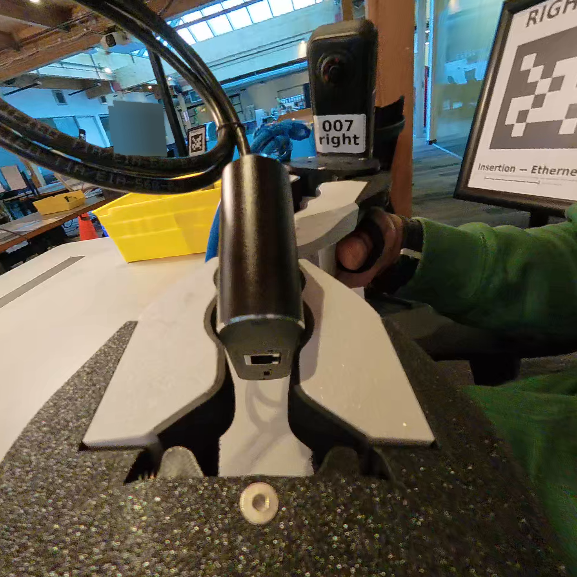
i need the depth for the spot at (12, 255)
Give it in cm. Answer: 176.2 centimeters
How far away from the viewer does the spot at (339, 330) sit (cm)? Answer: 9.1 centimeters
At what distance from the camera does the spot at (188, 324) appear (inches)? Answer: 3.5 inches
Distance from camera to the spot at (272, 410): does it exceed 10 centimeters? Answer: yes
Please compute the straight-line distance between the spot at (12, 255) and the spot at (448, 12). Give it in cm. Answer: 579.0 centimeters
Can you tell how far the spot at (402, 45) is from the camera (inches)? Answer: 55.4 inches
